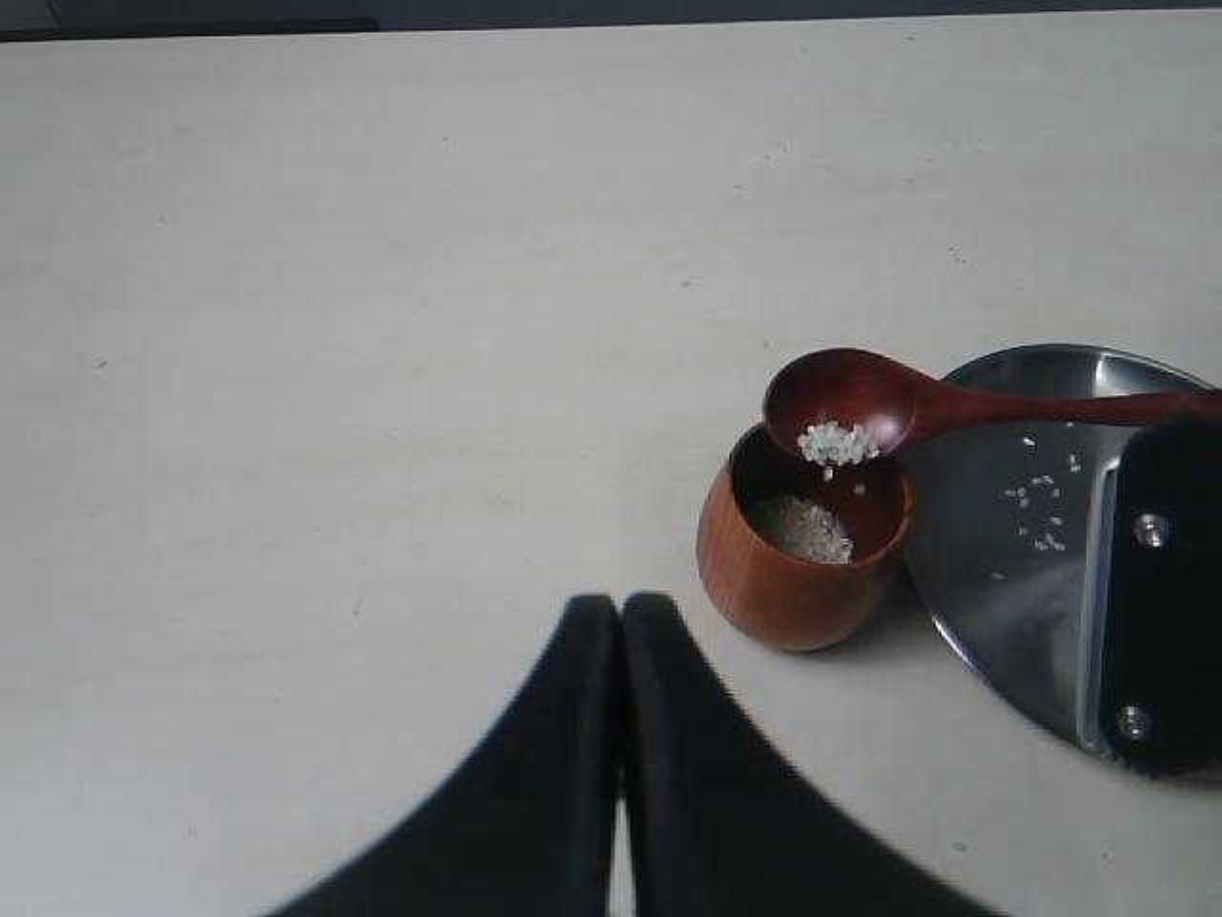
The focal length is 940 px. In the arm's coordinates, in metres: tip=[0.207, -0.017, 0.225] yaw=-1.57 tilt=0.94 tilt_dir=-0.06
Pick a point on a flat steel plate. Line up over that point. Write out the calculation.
Flat steel plate: pixel (1012, 575)
Where the gripper would land: (549, 901)
Gap right in the image ≈ 0.194 m
Gap up in the image ≈ 0.128 m
Image right, in the arm's axes = (cos(yaw), sin(yaw)) = (cos(-1.57), sin(-1.57)) = (0.001, -1.000)
Image up, in the arm's axes = (-sin(yaw), cos(yaw)) = (1.000, 0.001)
Move = gap right × image right + gap up × image up = 0.194 × (0.001, -1.000) + 0.128 × (1.000, 0.001) = (0.128, -0.194) m
Goal = tip + move = (0.207, -0.017) + (0.128, -0.194) = (0.335, -0.211) m
Length of the move = √(0.128² + (-0.194)²) = 0.232 m
Lined up already (within 0.02 m)? 0.232 ≥ 0.02, so no
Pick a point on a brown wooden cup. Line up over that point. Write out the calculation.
Brown wooden cup: pixel (793, 575)
Where the gripper would land: (549, 901)
Gap right in the image ≈ 0.078 m
Gap up in the image ≈ 0.094 m
Image right, in the arm's axes = (cos(yaw), sin(yaw)) = (cos(-1.57), sin(-1.57)) = (0.001, -1.000)
Image up, in the arm's axes = (-sin(yaw), cos(yaw)) = (1.000, 0.001)
Move = gap right × image right + gap up × image up = 0.078 × (0.001, -1.000) + 0.094 × (1.000, 0.001) = (0.094, -0.078) m
Goal = tip + move = (0.207, -0.017) + (0.094, -0.078) = (0.301, -0.095) m
Length of the move = √(0.094² + (-0.078)²) = 0.122 m
Lined up already (within 0.02 m)? 0.122 ≥ 0.02, so no
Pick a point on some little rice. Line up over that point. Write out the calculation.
Little rice: pixel (835, 446)
Where the gripper would land: (549, 901)
Gap right in the image ≈ 0.094 m
Gap up in the image ≈ 0.138 m
Image right, in the arm's axes = (cos(yaw), sin(yaw)) = (cos(-1.57), sin(-1.57)) = (0.001, -1.000)
Image up, in the arm's axes = (-sin(yaw), cos(yaw)) = (1.000, 0.001)
Move = gap right × image right + gap up × image up = 0.094 × (0.001, -1.000) + 0.138 × (1.000, 0.001) = (0.138, -0.094) m
Goal = tip + move = (0.207, -0.017) + (0.138, -0.094) = (0.345, -0.111) m
Length of the move = √(0.138² + (-0.094)²) = 0.167 m
Lined up already (within 0.02 m)? 0.167 ≥ 0.02, so no
